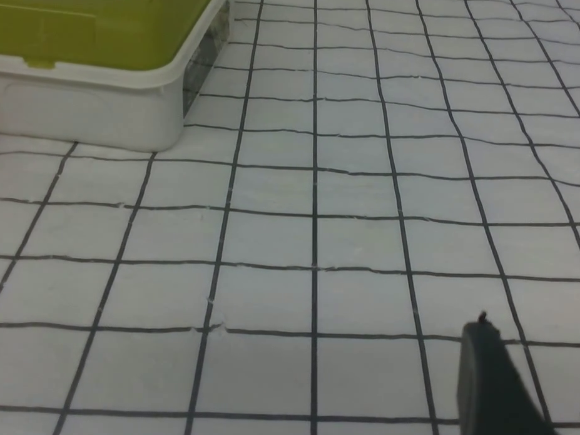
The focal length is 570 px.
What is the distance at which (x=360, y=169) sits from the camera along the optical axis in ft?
1.328

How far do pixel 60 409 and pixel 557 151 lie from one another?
36.5 centimetres

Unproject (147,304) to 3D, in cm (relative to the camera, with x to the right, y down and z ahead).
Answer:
(-7.8, 4.8, 31.7)

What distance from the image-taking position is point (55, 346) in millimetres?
298

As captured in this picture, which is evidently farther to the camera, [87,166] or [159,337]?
[87,166]

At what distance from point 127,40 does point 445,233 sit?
0.749ft

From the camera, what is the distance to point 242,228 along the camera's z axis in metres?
0.361

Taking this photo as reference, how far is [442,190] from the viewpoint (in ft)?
1.260

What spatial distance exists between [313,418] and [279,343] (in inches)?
1.80

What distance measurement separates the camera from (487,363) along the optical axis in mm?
92

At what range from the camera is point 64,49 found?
36.3 cm

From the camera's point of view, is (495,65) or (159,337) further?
(495,65)

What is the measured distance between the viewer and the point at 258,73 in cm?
51.1

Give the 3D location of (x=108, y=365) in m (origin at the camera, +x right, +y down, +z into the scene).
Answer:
(-0.090, 0.074, 0.289)

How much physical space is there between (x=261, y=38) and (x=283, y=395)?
38.9cm

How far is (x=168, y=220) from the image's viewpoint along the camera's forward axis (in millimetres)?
368

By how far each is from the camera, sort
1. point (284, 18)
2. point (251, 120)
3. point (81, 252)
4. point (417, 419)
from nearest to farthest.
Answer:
point (417, 419), point (81, 252), point (251, 120), point (284, 18)

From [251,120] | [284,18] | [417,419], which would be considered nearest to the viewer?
[417,419]

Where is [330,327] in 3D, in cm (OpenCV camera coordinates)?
(2.2, 5.9, 30.2)

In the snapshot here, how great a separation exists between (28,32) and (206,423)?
0.258 metres

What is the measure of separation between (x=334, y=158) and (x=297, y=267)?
0.112 meters

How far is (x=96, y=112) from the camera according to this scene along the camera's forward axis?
399 mm

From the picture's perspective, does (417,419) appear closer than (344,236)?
Yes
